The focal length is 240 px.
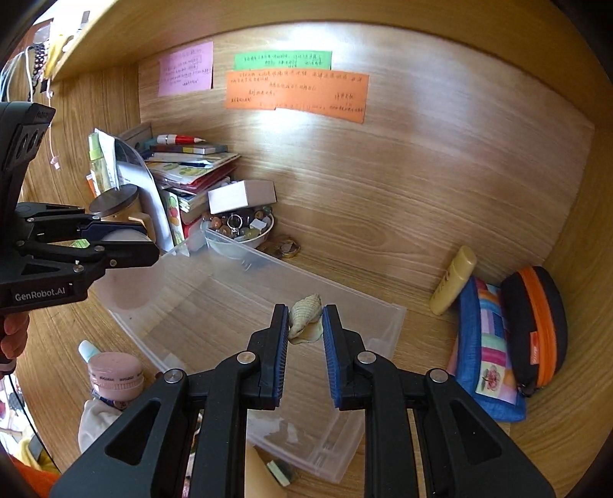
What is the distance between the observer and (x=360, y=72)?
0.683ft

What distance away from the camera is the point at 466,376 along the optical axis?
6.57 inches

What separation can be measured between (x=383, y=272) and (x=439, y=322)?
0.116 metres

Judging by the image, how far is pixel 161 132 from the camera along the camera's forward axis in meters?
0.371

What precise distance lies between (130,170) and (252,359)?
364 mm

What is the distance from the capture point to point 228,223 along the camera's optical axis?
314 mm

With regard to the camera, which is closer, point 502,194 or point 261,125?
point 502,194

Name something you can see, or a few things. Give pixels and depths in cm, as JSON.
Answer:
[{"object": "pink jar", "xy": [115, 375], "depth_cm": 14.0}, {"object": "yellow tube", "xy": [454, 280], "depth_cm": 25.2}, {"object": "beige seashell", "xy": [305, 318], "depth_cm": 11.4}]

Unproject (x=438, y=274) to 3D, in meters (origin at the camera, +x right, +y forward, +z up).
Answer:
(0.202, 0.311, -0.029)

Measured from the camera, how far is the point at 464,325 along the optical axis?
22.0 centimetres

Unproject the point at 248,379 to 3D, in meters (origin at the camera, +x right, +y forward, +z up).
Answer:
(-0.018, 0.069, -0.041)

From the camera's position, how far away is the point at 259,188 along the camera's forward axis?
313 mm

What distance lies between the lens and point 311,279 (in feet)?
0.774

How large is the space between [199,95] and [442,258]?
458mm

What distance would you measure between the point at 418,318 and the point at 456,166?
20.5 cm

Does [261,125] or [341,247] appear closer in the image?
[261,125]

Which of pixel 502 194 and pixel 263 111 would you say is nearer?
pixel 502 194

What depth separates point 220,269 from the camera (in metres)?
0.328
